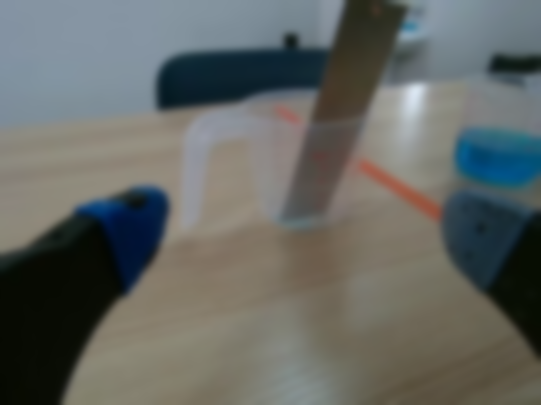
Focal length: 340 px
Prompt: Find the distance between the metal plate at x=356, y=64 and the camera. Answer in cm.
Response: Approximately 18.6cm

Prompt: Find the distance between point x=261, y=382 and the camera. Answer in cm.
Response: Approximately 15.2cm

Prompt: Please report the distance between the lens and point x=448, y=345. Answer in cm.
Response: Approximately 16.6cm

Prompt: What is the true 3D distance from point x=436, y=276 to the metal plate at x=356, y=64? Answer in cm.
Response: Approximately 13.7cm

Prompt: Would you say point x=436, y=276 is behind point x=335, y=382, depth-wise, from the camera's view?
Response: Yes

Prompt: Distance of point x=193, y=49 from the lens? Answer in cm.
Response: Approximately 145.3cm

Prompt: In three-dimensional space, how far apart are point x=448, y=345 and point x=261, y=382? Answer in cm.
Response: Approximately 9.4cm

